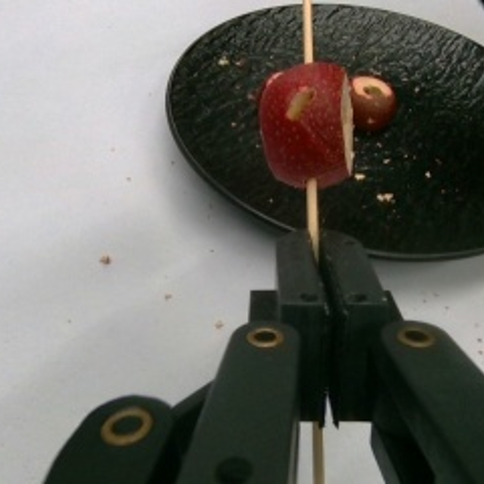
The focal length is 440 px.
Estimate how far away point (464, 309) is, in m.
0.182
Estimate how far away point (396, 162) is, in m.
0.221
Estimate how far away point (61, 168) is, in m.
0.212
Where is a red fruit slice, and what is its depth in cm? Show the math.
Pixel: (303, 105)
Endpoints: (305, 65), (305, 184)
Size in pixels = 184 - 65 = 119 px
Physical size ≈ 2.5 cm
Distance = focal length * physical size / size in pixels = 440 * 2.5 / 119 = 9.2 cm
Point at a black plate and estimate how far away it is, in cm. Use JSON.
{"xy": [458, 186], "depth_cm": 21.0}
